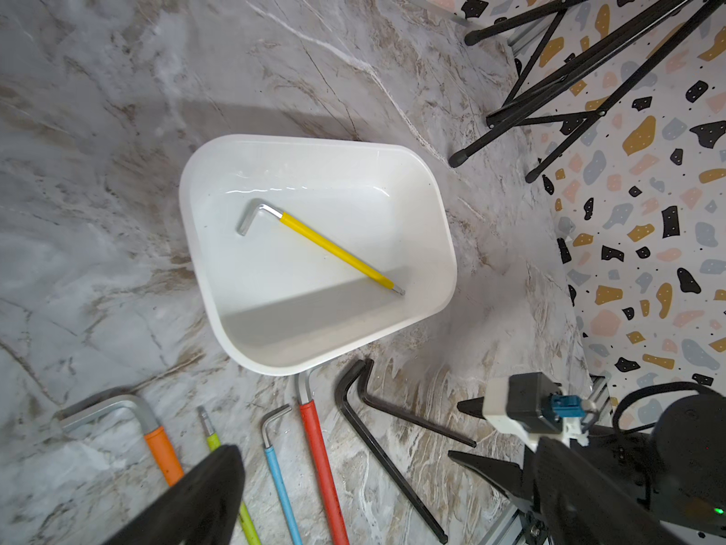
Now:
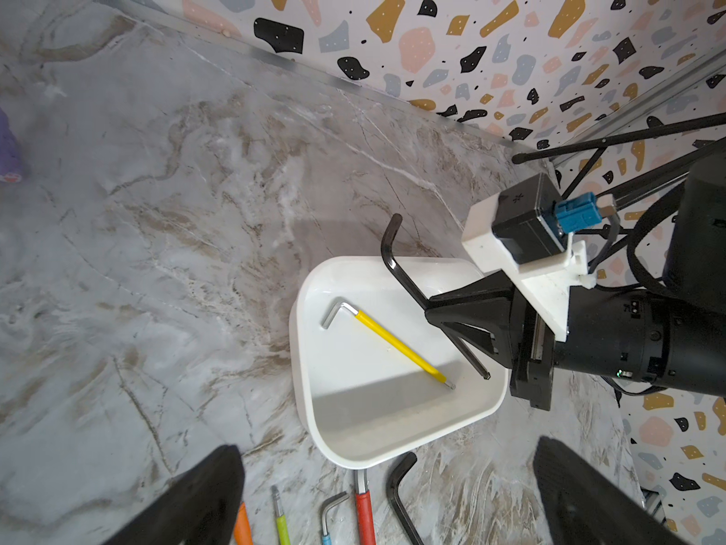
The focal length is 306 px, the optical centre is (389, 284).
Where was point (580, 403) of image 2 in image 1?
[536, 303]
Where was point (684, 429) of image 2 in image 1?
[630, 317]
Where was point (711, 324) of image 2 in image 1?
moved
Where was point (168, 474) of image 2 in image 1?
[55, 407]
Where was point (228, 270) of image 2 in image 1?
[94, 164]
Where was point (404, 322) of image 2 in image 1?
[342, 226]
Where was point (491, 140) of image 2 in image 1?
[439, 14]
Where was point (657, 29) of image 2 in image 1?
out of view
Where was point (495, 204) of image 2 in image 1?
moved
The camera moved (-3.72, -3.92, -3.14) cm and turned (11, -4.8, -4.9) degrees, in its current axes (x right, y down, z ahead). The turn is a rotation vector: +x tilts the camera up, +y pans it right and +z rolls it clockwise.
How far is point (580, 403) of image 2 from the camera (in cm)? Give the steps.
Match in image 1: (536, 303)
Lens distortion: small, but non-square pixels can throw off triangulation
Depth ≈ 54.6 cm
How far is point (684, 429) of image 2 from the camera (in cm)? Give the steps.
Match in image 1: (630, 317)
Lens distortion: small, but non-square pixels can throw off triangulation
Depth ≈ 60.6 cm
